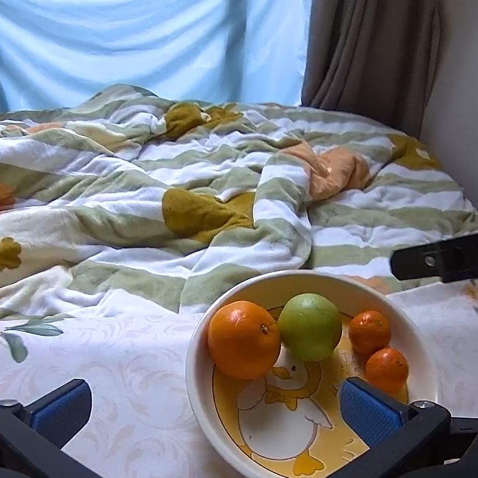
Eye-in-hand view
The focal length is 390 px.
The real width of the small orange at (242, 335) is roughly 52 mm.
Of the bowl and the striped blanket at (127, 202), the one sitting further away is the striped blanket.
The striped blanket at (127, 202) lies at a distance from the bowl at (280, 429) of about 534 mm.
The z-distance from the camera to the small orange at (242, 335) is 266 mm.
